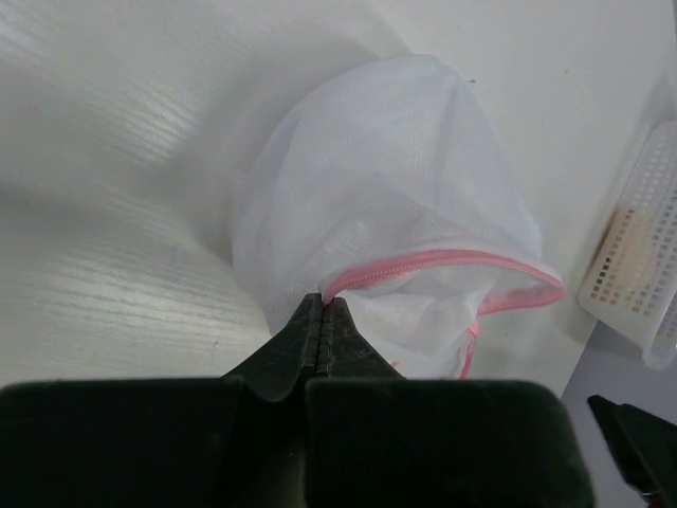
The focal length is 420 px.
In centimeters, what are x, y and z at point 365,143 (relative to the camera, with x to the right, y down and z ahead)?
(1.2, -5.9, 20.9)

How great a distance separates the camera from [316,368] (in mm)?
84

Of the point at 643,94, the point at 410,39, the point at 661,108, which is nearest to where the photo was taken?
the point at 410,39

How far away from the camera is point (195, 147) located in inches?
7.22

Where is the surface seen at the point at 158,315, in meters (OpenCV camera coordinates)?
(-0.087, 0.027, 0.197)

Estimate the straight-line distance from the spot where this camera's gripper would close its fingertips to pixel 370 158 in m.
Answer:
0.093

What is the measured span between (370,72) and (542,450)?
217 mm

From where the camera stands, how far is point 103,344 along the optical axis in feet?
0.604

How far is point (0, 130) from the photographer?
140 mm

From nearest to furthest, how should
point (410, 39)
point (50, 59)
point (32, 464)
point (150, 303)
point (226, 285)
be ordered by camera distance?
point (32, 464) < point (50, 59) < point (150, 303) < point (226, 285) < point (410, 39)

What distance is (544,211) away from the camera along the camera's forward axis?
0.428 meters

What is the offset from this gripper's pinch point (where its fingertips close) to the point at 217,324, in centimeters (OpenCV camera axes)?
(-6.0, 1.8, 7.0)

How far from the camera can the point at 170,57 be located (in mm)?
166

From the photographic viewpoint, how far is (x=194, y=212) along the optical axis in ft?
0.630

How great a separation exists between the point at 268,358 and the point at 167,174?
123 mm

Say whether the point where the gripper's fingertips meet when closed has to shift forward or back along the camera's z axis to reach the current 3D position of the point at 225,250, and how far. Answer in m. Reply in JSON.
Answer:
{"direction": "forward", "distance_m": 0.060}

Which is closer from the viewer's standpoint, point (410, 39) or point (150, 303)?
point (150, 303)

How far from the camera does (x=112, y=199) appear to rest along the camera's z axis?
16.9cm

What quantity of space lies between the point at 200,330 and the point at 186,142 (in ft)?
0.309

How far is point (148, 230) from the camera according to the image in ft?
0.596

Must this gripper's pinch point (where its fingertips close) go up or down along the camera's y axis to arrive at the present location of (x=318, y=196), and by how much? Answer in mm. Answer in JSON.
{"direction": "up", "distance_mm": 47}

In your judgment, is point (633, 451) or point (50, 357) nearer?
point (50, 357)

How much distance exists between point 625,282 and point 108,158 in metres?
0.589

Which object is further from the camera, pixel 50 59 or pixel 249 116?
pixel 249 116

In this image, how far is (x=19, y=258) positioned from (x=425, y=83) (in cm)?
20.9

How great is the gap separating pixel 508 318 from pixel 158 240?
38.4 centimetres

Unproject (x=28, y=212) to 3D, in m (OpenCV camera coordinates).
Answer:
(-0.116, -0.018, 0.152)
